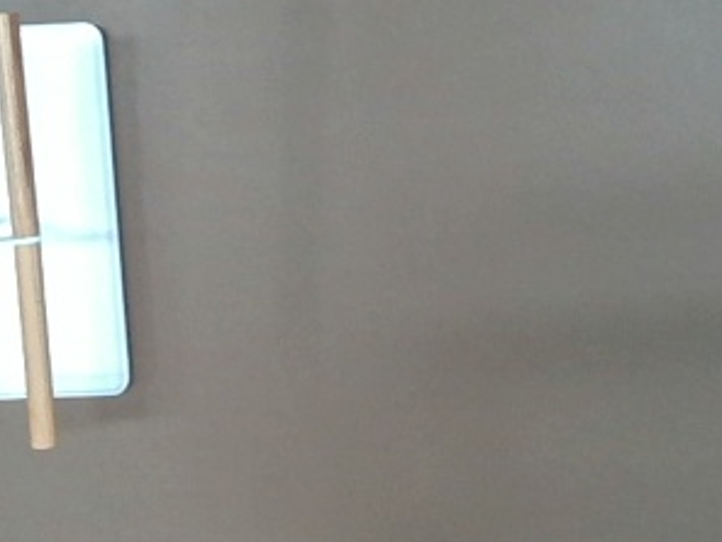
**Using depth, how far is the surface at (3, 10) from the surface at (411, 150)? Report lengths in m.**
Approx. 0.274 m

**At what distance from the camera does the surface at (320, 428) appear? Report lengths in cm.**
Approx. 64.0 cm

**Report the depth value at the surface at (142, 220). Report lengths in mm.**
Approx. 612 mm

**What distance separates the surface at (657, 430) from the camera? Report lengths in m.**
Approx. 0.653 m

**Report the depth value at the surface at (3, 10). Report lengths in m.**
Approx. 0.587 m

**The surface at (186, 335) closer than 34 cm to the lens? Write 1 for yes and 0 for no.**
0

